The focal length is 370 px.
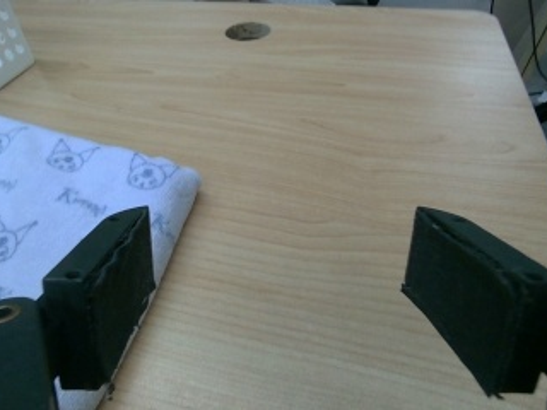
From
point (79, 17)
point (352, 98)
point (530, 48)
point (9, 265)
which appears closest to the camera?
point (9, 265)

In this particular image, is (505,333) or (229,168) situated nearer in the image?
(505,333)

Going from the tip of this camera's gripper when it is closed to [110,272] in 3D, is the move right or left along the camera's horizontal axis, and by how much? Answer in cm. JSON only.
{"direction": "left", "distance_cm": 3.2}

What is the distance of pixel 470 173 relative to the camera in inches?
9.26

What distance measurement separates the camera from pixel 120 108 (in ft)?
0.979

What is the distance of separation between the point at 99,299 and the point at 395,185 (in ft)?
0.642

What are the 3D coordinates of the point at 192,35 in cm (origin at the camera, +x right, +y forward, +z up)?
(-8.8, 39.5, 18.4)

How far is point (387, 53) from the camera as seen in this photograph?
1.143 feet

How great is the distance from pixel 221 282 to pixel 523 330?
13.6 centimetres

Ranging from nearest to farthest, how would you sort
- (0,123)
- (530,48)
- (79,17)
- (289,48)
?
(0,123)
(289,48)
(79,17)
(530,48)

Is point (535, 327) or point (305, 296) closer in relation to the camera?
point (535, 327)

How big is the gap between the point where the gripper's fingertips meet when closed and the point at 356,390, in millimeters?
83

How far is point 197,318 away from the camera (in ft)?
0.559

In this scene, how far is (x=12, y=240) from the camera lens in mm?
170

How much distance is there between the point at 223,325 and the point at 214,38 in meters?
0.321

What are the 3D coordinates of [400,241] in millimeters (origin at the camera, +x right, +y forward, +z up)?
(66, 200, -19)

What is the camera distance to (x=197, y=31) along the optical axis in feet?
1.318

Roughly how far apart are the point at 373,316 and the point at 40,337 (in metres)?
0.145

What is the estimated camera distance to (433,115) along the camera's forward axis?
0.916ft

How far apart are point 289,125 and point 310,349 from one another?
165 millimetres

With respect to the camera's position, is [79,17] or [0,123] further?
[79,17]

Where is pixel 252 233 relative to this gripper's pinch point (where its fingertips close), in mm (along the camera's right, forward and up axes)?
(-13, 93, -9)

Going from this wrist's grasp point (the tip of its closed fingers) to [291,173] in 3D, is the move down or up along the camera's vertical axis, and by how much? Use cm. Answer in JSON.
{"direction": "up", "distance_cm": 2.6}

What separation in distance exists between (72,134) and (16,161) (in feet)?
0.261

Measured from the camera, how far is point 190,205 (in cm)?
20.7

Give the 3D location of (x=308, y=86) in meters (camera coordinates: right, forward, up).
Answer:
(0.029, 0.313, 0.099)

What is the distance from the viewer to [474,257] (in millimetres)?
76
